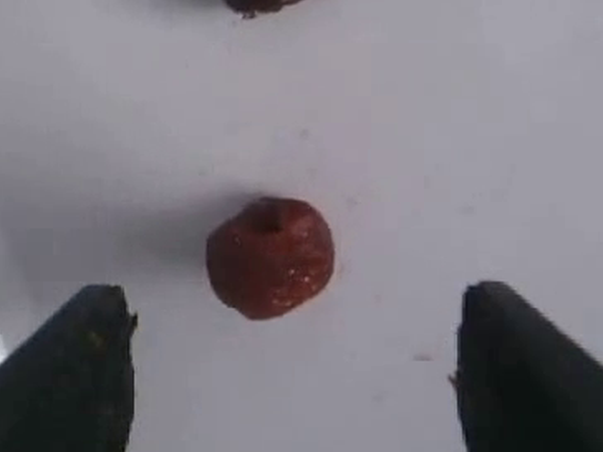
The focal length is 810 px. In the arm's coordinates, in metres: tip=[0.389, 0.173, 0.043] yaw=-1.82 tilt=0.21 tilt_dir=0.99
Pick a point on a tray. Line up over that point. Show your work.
Tray: pixel (550, 90)
Going straight down, the gripper lands at: (344, 200)
Gap right in the image ≈ 0.039 m
Gap up in the image ≈ 0.026 m
Image right, in the arm's axes = (cos(yaw), sin(yaw)) = (cos(-1.82), sin(-1.82)) = (-0.247, -0.969)
Image up, in the arm's axes = (-sin(yaw), cos(yaw)) = (0.969, -0.247)
Move = gap right * image right + gap up * image up = 0.039 * (-0.247, -0.969) + 0.026 * (0.969, -0.247) = (0.016, -0.044) m
Target = tip + move = (0.389, 0.173) + (0.016, -0.044) = (0.405, 0.129) m
Distance to move = sqrt(0.016^2 + (-0.044)^2) = 0.047 m
Already lined up (within 0.02 m)? 0.047 >= 0.02, so no
